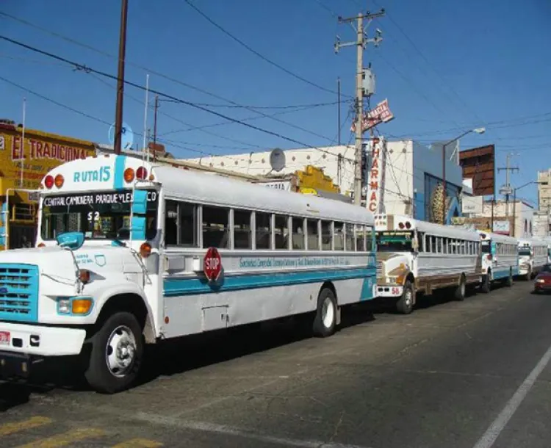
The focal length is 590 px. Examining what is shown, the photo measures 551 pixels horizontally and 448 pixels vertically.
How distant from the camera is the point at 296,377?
8078mm

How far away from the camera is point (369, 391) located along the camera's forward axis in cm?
718

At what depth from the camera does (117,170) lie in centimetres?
772

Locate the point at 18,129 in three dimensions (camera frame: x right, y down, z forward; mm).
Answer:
(-6379, -2345, 14688)

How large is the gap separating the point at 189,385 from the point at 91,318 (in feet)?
5.90

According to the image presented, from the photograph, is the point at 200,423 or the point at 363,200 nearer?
the point at 200,423

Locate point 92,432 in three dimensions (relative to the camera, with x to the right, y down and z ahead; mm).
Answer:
(-1694, 1932, 5465)

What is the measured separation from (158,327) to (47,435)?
2224 millimetres

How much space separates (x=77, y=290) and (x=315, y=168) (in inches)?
1042

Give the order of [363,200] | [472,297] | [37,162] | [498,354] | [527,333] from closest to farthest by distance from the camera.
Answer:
[498,354]
[527,333]
[37,162]
[472,297]
[363,200]

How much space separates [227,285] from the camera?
883cm

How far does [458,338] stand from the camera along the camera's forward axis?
39.2 ft

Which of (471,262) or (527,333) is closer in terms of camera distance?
(527,333)

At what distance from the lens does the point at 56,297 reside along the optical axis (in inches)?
251

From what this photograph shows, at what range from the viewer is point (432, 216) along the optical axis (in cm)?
4612

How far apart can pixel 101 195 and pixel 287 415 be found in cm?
379

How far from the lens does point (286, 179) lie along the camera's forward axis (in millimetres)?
21703

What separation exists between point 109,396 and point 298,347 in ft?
15.6

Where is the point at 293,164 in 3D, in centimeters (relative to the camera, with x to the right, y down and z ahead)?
(134, -446, 4406)

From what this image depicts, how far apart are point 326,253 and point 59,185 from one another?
569cm

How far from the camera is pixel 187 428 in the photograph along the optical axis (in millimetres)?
5637

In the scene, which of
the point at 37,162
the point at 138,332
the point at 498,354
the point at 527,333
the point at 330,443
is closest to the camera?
the point at 330,443

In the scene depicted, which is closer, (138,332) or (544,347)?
(138,332)
